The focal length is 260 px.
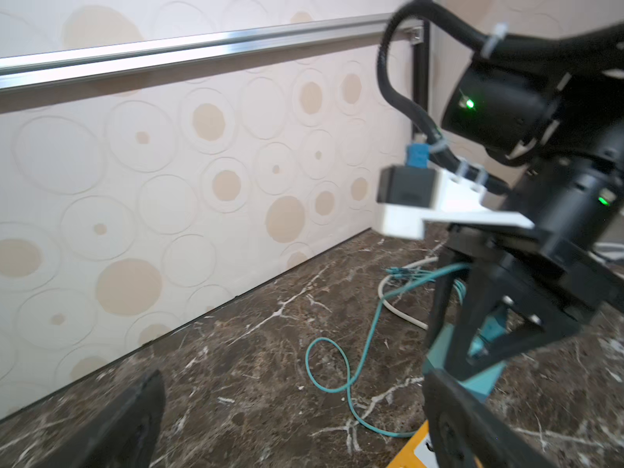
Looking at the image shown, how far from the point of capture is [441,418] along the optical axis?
86 mm

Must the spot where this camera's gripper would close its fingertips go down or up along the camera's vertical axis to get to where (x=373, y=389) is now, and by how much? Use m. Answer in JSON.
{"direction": "down", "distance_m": 0.132}

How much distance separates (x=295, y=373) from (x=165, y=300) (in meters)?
0.303

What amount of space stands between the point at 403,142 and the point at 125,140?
2.157 ft

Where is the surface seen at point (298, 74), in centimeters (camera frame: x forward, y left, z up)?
(52.7, 3.0, 30.2)

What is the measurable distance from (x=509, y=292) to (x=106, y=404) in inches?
20.18

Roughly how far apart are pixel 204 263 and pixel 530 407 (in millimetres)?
522

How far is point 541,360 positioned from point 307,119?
527 millimetres

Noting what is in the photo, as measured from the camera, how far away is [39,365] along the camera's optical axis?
406 mm

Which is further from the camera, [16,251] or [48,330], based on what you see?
[48,330]

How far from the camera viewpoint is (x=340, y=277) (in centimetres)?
54.2

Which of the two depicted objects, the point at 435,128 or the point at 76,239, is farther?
the point at 76,239

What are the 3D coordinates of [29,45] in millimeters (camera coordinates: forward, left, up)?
(312, 366, 228)

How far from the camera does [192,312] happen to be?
53.4cm

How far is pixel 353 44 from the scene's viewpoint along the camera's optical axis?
577 millimetres

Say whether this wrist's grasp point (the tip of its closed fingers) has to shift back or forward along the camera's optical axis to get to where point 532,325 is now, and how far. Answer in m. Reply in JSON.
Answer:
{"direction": "forward", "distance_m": 0.086}

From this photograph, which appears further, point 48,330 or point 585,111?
point 48,330

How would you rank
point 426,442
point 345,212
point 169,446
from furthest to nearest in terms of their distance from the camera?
point 345,212
point 169,446
point 426,442

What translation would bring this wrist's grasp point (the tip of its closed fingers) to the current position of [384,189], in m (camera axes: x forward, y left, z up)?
(0.090, -0.057, 0.079)

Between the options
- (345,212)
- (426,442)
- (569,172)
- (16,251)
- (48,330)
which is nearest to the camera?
(569,172)

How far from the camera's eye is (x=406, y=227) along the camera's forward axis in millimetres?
181

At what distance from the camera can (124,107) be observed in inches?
15.21

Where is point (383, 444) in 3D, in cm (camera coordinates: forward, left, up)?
(28.3, -7.4, -20.8)

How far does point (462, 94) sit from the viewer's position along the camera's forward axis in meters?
0.203

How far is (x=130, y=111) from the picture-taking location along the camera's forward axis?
15.44 inches

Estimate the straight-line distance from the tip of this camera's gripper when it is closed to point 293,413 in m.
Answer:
0.277

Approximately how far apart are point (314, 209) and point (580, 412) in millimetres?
500
